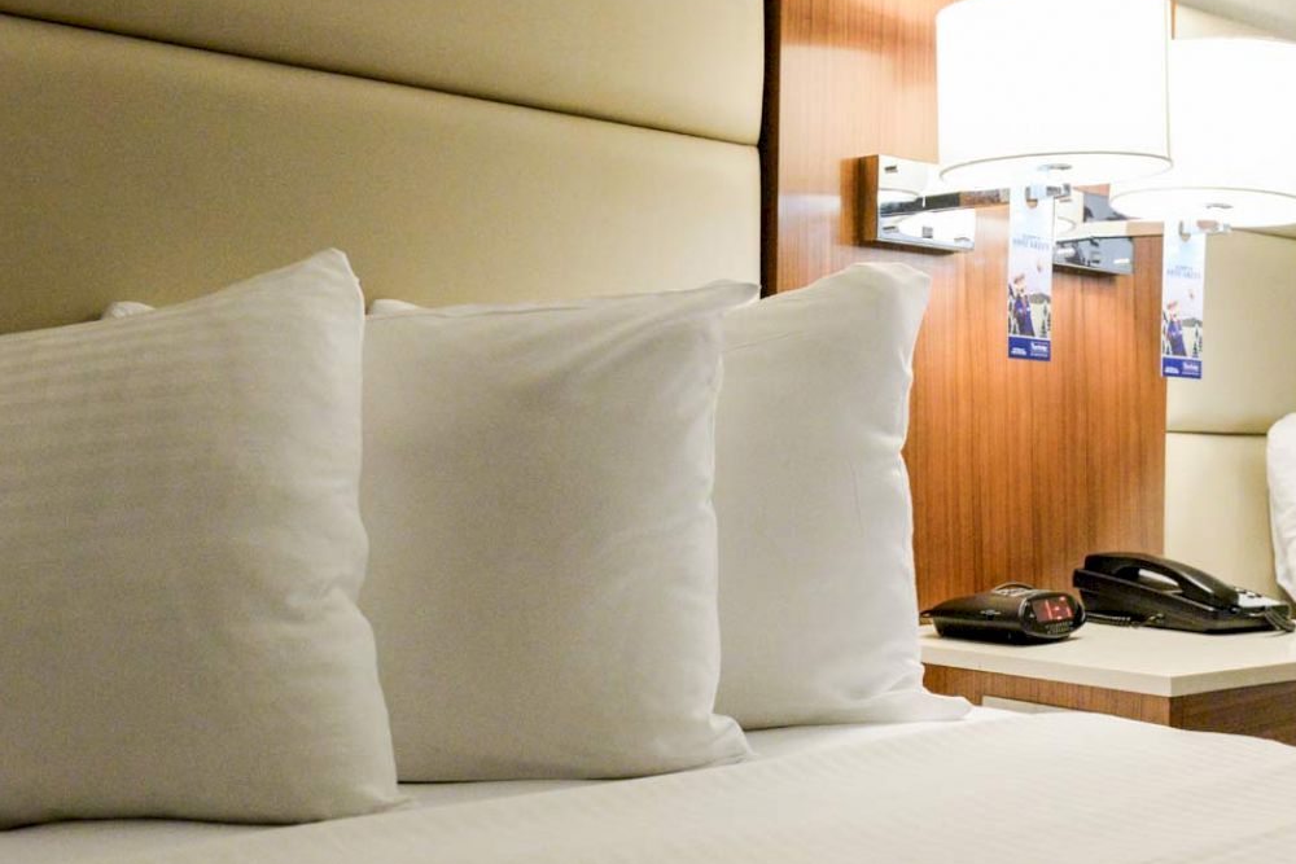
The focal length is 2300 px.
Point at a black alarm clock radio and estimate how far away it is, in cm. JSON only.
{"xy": [1010, 615], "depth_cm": 229.5}
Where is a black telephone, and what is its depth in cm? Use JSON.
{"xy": [1173, 597], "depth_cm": 243.4}
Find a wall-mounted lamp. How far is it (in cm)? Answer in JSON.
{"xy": [1107, 123], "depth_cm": 227.7}
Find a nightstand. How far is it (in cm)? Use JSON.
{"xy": [1244, 683], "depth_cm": 217.5}
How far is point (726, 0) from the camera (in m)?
2.31
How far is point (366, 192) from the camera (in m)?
2.07
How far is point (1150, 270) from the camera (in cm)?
274.0
